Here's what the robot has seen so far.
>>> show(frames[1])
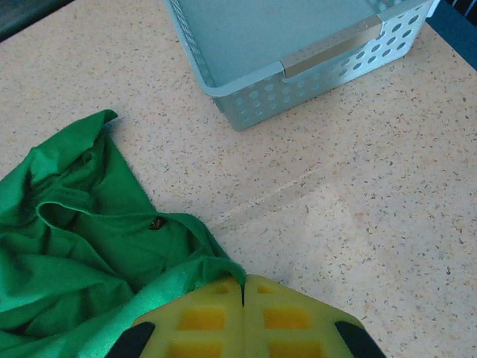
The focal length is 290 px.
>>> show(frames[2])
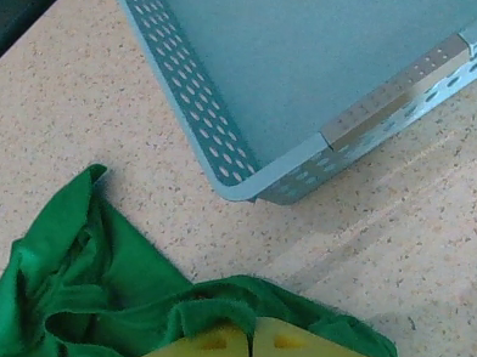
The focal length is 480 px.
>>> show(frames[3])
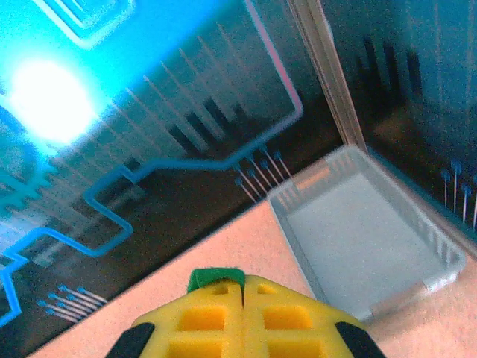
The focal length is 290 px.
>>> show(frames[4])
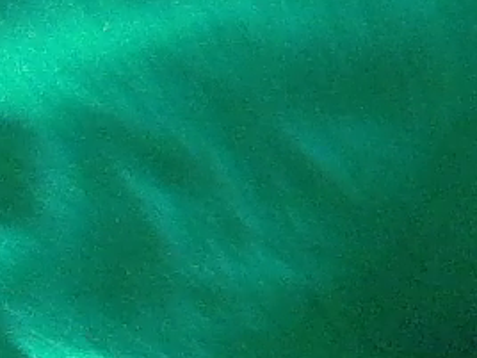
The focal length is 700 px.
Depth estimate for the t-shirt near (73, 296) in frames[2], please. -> around 354 mm
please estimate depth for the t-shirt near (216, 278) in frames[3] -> around 83 mm
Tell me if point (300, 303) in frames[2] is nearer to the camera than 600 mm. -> yes
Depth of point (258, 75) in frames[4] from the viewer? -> around 106 mm
